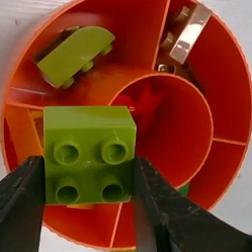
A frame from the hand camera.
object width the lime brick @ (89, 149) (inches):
1.2
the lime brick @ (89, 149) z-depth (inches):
5.4
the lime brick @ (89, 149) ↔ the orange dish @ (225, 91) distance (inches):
5.7
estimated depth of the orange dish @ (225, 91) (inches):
9.9
